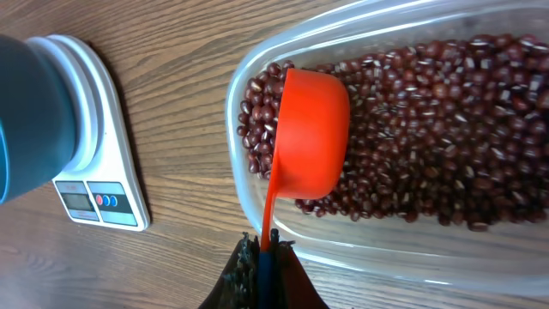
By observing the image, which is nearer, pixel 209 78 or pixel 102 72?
pixel 209 78

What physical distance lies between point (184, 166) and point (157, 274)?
15.7 centimetres

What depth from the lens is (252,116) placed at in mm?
145

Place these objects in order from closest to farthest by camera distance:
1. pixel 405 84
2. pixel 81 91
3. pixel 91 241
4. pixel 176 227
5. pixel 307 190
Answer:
1. pixel 307 190
2. pixel 405 84
3. pixel 81 91
4. pixel 176 227
5. pixel 91 241

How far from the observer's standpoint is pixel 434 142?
0.150 m

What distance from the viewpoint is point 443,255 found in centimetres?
18.3

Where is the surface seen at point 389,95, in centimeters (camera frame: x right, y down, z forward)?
(6.4, -3.2, 15.3)

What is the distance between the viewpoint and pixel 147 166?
30.1cm

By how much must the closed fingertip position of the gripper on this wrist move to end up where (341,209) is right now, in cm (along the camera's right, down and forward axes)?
(4.2, -0.2, 7.1)

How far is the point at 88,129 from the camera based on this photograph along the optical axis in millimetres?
271

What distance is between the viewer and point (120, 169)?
0.289m

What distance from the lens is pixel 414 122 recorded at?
15.3 centimetres

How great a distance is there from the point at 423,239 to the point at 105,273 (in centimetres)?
41.5

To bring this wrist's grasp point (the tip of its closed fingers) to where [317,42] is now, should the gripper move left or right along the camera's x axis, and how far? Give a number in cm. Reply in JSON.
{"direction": "right", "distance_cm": 2.2}

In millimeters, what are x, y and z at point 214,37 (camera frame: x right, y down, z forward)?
(-47, -95, 226)

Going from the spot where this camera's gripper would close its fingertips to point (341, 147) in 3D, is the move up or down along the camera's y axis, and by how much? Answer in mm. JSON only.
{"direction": "up", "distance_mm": 37}

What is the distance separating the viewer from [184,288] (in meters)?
0.320

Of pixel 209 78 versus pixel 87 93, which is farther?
pixel 87 93

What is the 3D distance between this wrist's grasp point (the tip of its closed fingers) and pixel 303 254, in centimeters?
15.0

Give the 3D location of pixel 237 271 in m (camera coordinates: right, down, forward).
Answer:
(-0.009, 0.029, 0.069)

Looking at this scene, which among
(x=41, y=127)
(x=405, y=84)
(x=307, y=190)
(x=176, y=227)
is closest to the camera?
(x=307, y=190)

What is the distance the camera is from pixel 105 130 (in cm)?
28.2

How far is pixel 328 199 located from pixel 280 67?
0.269ft

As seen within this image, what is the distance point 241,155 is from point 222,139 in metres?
0.099

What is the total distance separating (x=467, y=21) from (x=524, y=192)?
0.082m

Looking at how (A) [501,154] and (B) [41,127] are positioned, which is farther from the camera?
(B) [41,127]

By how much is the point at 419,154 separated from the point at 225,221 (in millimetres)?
182
